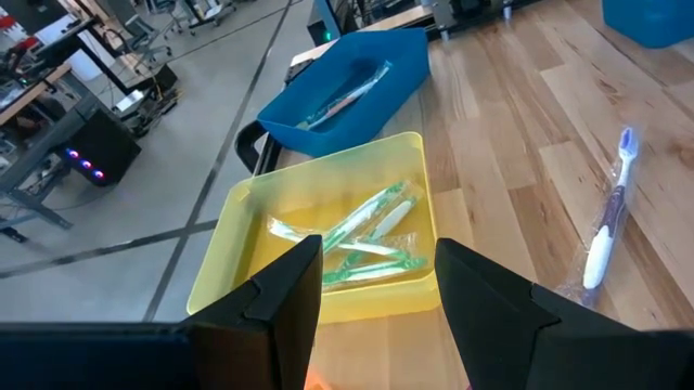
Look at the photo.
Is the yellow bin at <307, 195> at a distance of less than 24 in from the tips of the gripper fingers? Yes.
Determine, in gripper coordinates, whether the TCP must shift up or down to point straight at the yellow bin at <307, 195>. Down.
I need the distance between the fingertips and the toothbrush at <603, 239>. About 10.6 in.
